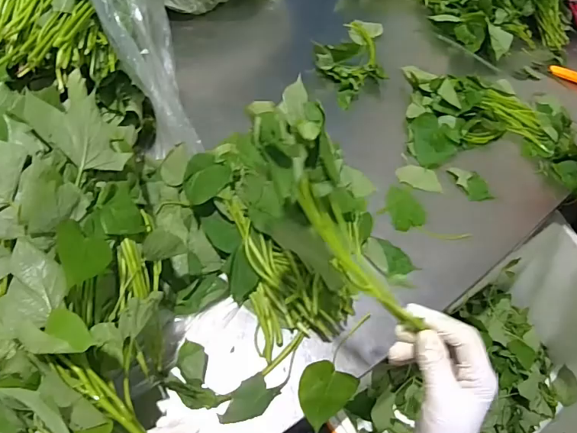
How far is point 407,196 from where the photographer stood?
0.656 metres

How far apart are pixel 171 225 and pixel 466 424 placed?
381 millimetres

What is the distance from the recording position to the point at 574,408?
2.848ft

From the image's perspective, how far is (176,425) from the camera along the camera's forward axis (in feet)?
1.050

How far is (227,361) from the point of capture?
0.497m

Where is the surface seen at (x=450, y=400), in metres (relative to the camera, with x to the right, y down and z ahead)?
(0.123, 0.138, 0.322)

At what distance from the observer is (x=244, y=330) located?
52.0cm

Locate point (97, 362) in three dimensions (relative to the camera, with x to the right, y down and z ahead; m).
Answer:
(-0.159, 0.119, 0.353)

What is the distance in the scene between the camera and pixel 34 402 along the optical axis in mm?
250

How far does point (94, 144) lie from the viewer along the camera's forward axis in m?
0.414

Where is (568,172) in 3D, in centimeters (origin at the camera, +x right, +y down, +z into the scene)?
(48.4, -8.3, 70.7)

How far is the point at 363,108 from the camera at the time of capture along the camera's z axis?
80.5cm

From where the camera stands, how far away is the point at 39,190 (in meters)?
0.341
